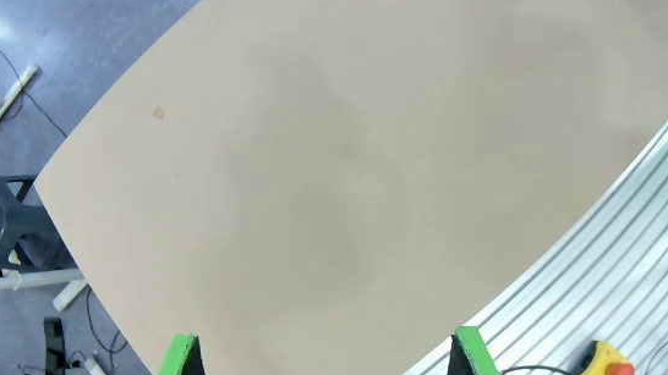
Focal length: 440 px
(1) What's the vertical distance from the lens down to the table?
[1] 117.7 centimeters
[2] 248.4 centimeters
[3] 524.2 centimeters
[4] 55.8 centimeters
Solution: 4
